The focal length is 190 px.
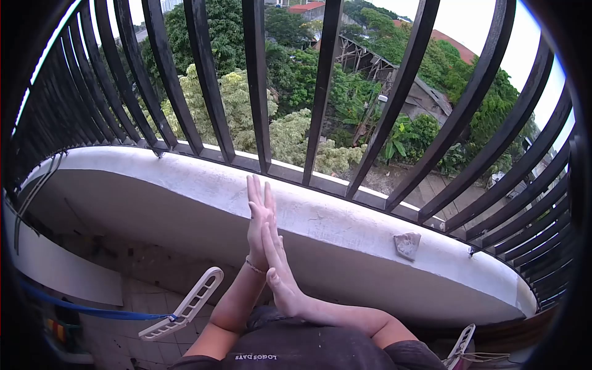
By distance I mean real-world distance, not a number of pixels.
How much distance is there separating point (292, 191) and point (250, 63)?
376mm

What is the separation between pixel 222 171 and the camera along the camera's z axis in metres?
0.578

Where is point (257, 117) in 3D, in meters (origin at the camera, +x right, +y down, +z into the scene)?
(-0.069, -0.126, 0.339)

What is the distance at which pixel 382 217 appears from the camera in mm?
517

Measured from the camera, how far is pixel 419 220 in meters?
0.428

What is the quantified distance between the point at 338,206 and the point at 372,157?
0.236 m

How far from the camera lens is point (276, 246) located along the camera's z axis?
0.302 metres

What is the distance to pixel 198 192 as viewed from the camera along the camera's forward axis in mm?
527

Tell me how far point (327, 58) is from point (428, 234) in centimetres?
58.4

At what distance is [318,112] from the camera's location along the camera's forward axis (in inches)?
11.31

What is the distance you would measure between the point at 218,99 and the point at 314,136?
0.714ft

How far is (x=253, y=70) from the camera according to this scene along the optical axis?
0.256 meters

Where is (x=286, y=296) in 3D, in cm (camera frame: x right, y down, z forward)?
(-1.1, 16.9, 25.2)

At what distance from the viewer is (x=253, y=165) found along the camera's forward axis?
0.505 m

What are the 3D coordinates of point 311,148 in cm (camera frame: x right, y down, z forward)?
(3.4, -7.0, 36.3)

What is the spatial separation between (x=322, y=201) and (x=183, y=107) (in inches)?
17.79

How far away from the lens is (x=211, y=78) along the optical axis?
30.2 cm
